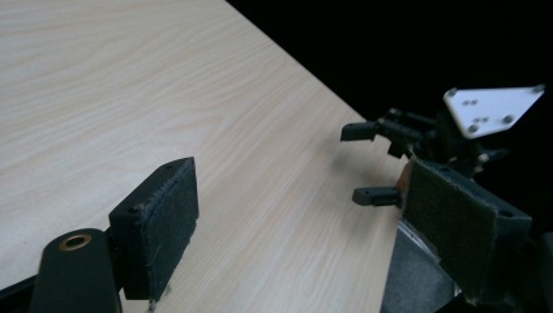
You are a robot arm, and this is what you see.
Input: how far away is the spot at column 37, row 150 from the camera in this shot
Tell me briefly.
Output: Around 0.196 metres.
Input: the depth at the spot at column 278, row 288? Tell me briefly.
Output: About 0.224 metres.
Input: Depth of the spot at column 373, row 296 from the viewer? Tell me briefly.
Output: Estimated at 0.266 metres.
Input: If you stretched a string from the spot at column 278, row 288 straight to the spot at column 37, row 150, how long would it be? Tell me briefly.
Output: 0.203 metres or so.
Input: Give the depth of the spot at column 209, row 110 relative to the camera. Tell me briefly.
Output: Approximately 0.305 metres.
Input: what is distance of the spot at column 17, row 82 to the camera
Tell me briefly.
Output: Roughly 0.218 metres.
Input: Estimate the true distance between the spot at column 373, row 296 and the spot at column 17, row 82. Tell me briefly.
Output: ~0.352 metres
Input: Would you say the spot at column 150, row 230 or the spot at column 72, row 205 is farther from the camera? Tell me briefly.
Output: The spot at column 72, row 205 is farther.
